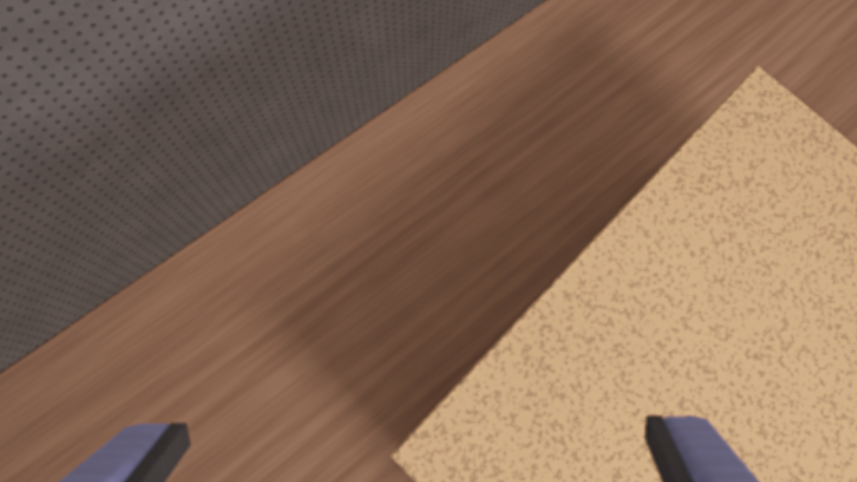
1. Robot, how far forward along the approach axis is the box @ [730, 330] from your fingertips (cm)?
about 12.7 cm
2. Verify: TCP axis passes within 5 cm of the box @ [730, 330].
no
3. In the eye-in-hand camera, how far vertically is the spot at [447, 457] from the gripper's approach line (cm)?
down by 7.6 cm
